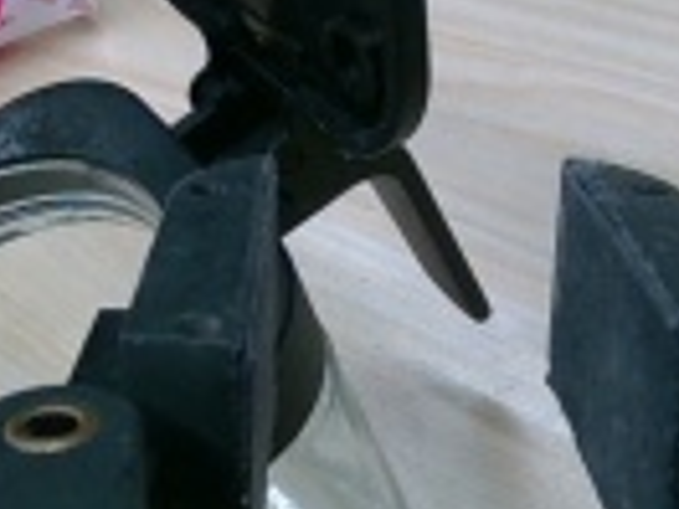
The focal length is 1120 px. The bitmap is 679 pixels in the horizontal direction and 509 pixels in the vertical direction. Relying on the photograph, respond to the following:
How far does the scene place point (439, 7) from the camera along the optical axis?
0.950 feet

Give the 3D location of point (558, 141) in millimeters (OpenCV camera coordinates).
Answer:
(48, -25, 247)

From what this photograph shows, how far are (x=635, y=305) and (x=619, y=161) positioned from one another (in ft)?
0.53

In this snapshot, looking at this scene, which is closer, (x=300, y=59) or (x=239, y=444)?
(x=239, y=444)

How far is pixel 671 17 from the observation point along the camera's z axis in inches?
10.38

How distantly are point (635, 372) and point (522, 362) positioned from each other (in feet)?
0.43

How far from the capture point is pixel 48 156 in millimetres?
157

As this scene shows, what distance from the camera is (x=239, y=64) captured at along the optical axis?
0.15 meters

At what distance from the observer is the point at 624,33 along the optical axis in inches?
10.42

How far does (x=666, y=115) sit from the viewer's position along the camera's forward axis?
24.4cm

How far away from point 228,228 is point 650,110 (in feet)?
0.58

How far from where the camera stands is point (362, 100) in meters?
0.11

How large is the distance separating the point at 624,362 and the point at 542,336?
130 mm

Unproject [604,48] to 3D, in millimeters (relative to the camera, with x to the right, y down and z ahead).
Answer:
(63, -49, 263)

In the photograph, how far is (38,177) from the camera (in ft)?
0.52

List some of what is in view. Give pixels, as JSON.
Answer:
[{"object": "glass jar", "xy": [7, 336]}]
